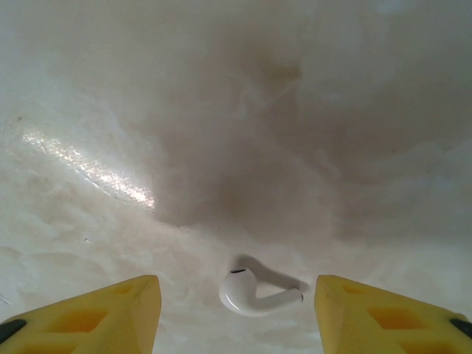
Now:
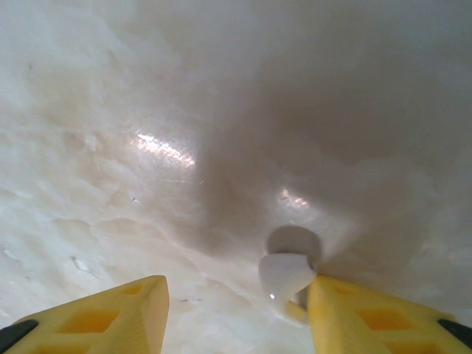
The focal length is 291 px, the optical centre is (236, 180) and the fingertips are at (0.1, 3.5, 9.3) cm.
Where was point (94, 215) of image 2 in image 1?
[33, 246]
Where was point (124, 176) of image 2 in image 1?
[83, 220]
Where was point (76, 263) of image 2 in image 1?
out of view
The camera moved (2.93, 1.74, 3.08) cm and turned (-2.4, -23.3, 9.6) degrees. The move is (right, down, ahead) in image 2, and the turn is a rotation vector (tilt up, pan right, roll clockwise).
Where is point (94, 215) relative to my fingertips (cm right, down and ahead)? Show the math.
In image 1: (33, 246)
Lens distortion: small
With the camera's turn undone = (33, 246) rotated by (2.4, 23.3, -9.6) degrees = (187, 242)
Disparity in x = 187 − 94 = 93 px
Pixels from centre = 187 − 236 = -49 px
Depth = (focal length × move right − pixels from centre × move ahead) / disparity = (291 × 2.93 − (-49) × 3.08) / 93 = (852.63 − (-150.92)) / 93 = 1003.55 / 93 = 10.8 cm
Right of the camera = (x − centre x) × depth / focal length = (94 − 236) × 10.8 / 291 = -5.3 cm
Down from the camera = (y − centre y) × depth / focal length = (215 − 180) × 10.8 / 291 = 1.3 cm
From the fingertips = (right, down, depth) − fingertips = (-5.3, 1.3, 10.8) − (0.1, 3.5, 9.3) = (-5.4, -2.2, 1.5) cm
If I closed now, would that point be between the fingertips? no
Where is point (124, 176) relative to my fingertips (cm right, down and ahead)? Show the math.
In image 1: (83, 220)
Lens distortion: small
With the camera's turn undone = (83, 220) rotated by (2.4, 23.3, -9.6) degrees = (220, 217)
Disparity in x = 220 − 124 = 96 px
Pixels from centre = 220 − 236 = -16 px
Depth = (focal length × move right − pixels from centre × move ahead) / disparity = (291 × 2.93 − (-16) × 3.08) / 96 = (852.63 − (-49.28)) / 96 = 901.91 / 96 = 9.4 cm
Right of the camera = (x − centre x) × depth / focal length = (124 − 236) × 9.4 / 291 = -3.6 cm
Down from the camera = (y − centre y) × depth / focal length = (176 − 180) × 9.4 / 291 = -0.1 cm
From the fingertips = (right, down, depth) − fingertips = (-3.6, -0.1, 9.4) − (0.1, 3.5, 9.3) = (-3.7, -3.6, 0.1) cm
If I closed now, would that point be between the fingertips? no
